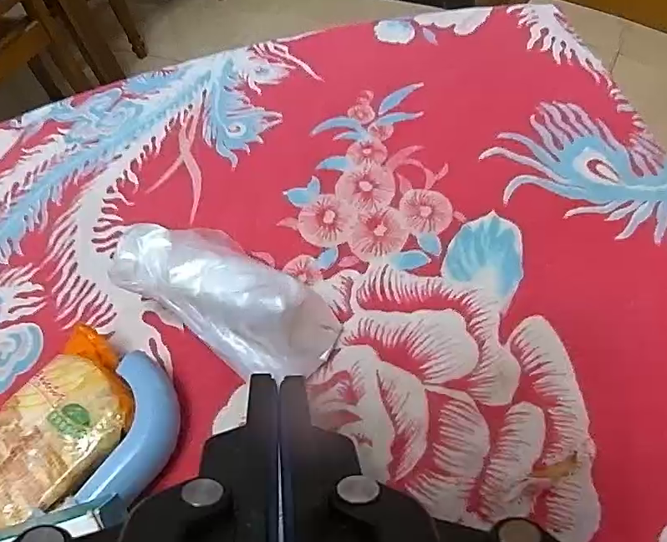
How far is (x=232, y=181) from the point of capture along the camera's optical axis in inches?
8.41

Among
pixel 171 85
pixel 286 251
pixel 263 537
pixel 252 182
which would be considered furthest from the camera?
pixel 171 85

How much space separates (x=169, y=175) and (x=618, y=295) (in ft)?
0.629

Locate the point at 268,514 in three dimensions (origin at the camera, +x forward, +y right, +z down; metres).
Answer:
(0.075, -0.009, 0.039)

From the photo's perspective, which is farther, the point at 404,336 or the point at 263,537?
the point at 404,336

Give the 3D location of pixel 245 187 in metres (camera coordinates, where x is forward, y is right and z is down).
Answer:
(0.210, -0.036, -0.035)

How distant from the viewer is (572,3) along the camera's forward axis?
1.204 metres

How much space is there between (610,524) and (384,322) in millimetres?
94

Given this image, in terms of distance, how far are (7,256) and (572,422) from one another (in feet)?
0.818

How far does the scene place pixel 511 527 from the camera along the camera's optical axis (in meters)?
0.069

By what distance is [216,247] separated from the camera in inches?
6.29

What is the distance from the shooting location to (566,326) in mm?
149

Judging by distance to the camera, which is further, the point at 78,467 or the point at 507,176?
the point at 507,176

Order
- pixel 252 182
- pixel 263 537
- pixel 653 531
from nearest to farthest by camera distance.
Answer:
pixel 263 537 → pixel 653 531 → pixel 252 182

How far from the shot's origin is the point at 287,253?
186mm

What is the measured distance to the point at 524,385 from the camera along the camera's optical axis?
0.141 metres

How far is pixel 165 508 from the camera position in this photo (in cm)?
7.0

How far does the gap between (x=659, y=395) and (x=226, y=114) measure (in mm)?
222

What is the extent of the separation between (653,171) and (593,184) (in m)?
0.030

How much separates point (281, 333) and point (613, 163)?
146 mm

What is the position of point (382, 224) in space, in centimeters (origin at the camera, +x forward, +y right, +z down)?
(18.5, 1.8, -1.7)

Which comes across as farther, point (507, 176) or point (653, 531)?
point (507, 176)

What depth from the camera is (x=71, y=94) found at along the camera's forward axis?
135.2 centimetres
